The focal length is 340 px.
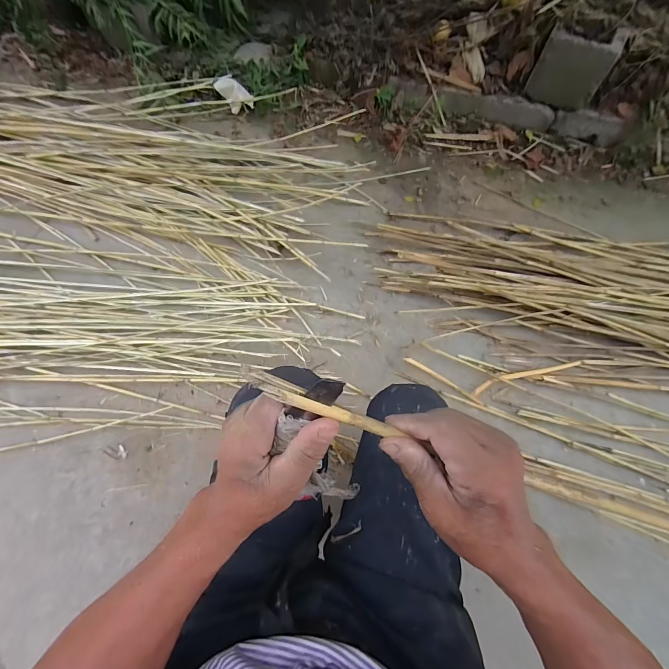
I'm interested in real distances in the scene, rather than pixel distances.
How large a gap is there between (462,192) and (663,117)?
67.3 centimetres

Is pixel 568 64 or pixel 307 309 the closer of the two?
pixel 307 309

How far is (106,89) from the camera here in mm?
1362

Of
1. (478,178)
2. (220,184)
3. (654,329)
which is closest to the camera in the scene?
(654,329)

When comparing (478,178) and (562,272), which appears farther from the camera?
(478,178)

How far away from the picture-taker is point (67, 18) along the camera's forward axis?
1402mm

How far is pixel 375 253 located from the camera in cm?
108.2

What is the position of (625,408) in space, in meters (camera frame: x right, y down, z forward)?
(0.760, 0.194, 0.884)

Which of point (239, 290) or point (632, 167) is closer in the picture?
point (239, 290)

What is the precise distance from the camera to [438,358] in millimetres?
943

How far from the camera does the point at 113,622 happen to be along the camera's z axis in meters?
0.245

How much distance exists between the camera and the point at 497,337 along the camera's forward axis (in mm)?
966

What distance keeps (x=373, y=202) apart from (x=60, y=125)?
1.132 meters

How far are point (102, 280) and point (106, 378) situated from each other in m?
0.317

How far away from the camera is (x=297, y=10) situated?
185.8 cm

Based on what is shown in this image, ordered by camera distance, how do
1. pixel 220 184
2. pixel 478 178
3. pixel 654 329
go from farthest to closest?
pixel 478 178 → pixel 220 184 → pixel 654 329

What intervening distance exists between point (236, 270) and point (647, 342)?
1.153m

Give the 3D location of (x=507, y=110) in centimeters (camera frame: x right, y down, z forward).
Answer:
(65.3, -84.6, 127.8)

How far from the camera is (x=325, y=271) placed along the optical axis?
1.046m

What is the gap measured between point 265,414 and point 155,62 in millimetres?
1698

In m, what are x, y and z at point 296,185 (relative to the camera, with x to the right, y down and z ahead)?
(-0.130, -0.511, 1.159)

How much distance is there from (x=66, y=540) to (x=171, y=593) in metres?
0.763

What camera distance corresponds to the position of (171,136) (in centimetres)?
115.2
